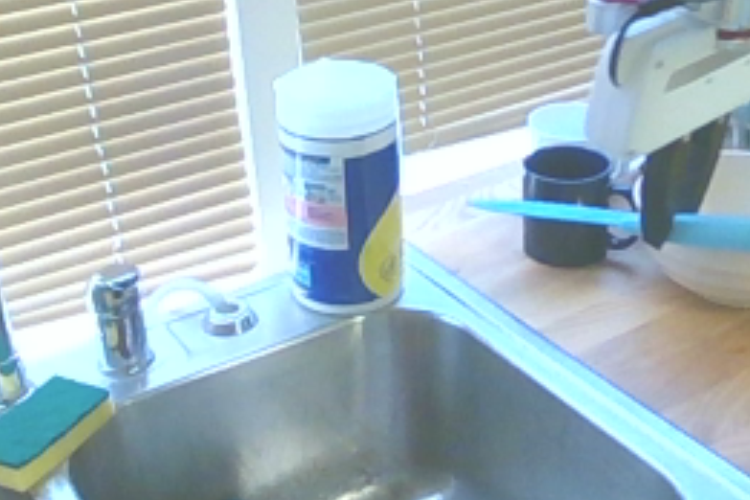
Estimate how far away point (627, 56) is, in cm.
65.2
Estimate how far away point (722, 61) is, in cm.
70.7
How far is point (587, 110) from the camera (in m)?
0.68
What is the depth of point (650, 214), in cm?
77.5
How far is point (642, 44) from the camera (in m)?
0.65
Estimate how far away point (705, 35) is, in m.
0.68
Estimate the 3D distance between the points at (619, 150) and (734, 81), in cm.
10.9
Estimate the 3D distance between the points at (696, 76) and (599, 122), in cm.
7.1
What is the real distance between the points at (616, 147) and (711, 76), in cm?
8.5
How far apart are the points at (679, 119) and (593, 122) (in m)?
0.06
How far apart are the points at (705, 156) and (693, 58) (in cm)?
9.7
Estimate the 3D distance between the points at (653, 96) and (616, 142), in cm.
3.5
